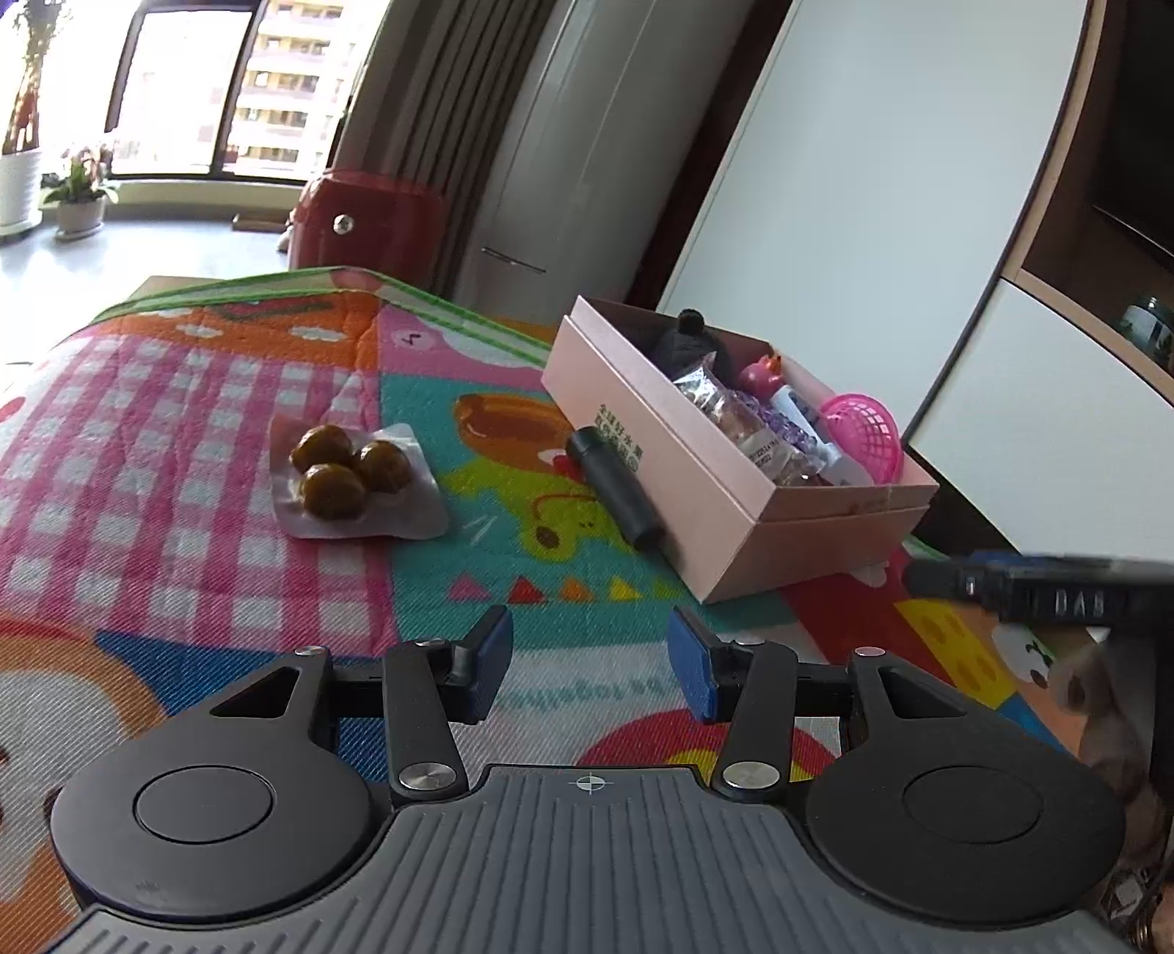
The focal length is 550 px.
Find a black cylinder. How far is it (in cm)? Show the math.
Pixel: (614, 486)
Endpoints: (599, 502), (636, 477)
Size in pixels = sqrt((636 - 599)^2 + (502 - 477)^2) = 45 px
Physical size ≈ 2.2 cm
Depth = focal length * physical size / size in pixels = 550 * 2.2 / 45 = 26.9 cm
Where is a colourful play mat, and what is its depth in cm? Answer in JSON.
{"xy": [185, 410], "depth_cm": 21.4}
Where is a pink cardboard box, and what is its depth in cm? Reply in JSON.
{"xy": [683, 470], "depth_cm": 25.7}
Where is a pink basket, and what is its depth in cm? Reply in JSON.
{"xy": [862, 433], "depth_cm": 34.8}
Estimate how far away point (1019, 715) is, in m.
0.265
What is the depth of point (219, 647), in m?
0.142
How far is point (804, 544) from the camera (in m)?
0.259
